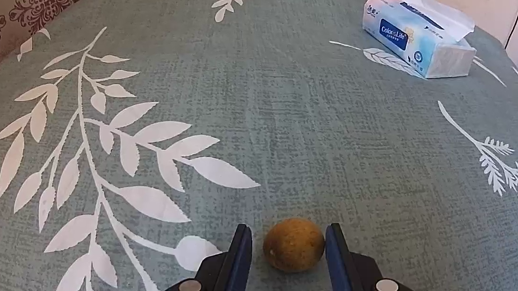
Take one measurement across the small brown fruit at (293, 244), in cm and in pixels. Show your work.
Real size ~ 2.6 cm
Opposite edges: (293, 217), (293, 273)
Apparent size = 273 - 217 = 56 px
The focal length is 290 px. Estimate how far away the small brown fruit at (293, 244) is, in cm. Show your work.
Distance from the camera = focal length * real size / apparent size = 290 * 2.6 / 56 = 13.5 cm
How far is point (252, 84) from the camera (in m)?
0.22
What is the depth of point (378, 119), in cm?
21.6
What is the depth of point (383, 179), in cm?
17.8
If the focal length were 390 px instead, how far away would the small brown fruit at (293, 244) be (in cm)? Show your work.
Distance from the camera = focal length * real size / apparent size = 390 * 2.6 / 56 = 18.1 cm
